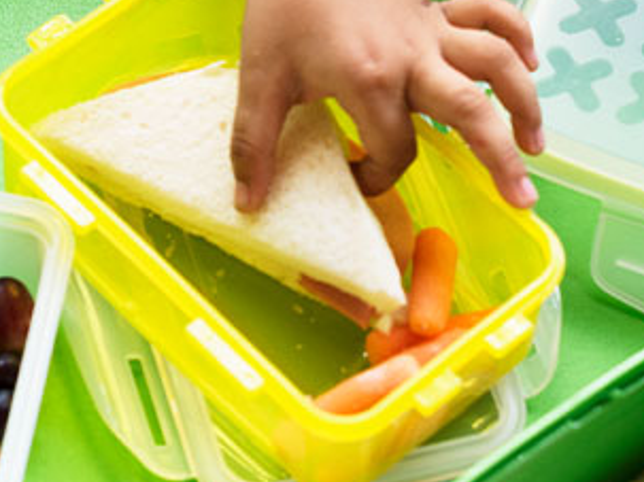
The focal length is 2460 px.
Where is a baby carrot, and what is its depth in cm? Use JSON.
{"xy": [432, 281], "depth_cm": 83.4}
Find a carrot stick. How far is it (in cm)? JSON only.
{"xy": [368, 385], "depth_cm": 79.4}
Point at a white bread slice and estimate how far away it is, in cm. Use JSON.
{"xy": [198, 181], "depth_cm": 84.1}
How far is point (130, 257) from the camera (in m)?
0.813
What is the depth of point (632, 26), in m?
0.920
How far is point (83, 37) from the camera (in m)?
0.886
